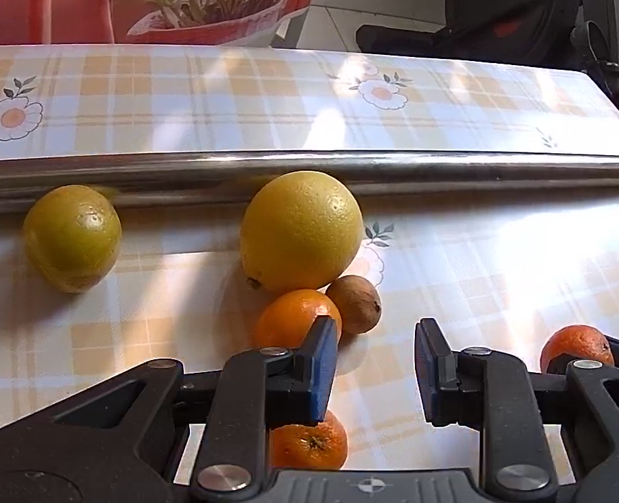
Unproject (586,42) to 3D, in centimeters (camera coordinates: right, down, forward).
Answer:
(44.5, -33.8, 68.6)

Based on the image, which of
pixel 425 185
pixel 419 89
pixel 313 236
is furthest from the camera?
pixel 419 89

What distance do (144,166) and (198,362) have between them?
0.10 meters

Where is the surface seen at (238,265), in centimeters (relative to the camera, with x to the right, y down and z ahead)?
(-3.6, 0.7, 25.5)

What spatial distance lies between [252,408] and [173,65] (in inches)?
12.08

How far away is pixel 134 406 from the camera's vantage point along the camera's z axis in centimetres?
8.3

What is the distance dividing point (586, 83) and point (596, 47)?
0.28 metres

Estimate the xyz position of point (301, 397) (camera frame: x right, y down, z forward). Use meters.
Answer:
(-0.002, 0.030, 0.102)

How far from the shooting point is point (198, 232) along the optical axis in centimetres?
25.9

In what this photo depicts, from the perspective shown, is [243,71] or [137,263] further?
[243,71]

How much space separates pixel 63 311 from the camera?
214 millimetres

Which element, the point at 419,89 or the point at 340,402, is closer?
the point at 340,402

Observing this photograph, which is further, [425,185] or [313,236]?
[425,185]

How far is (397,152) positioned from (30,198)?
204 millimetres

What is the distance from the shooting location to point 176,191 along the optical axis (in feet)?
0.81

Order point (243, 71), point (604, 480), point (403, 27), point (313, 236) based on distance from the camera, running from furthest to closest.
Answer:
point (403, 27)
point (243, 71)
point (313, 236)
point (604, 480)

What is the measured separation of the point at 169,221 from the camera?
0.26 m

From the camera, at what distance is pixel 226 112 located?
1.037ft

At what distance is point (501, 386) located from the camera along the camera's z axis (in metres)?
0.09

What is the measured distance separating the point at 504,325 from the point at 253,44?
2.526 ft

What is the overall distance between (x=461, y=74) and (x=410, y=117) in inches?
4.34

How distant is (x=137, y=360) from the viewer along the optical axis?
0.21 metres

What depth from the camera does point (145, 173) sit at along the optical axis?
0.24 m
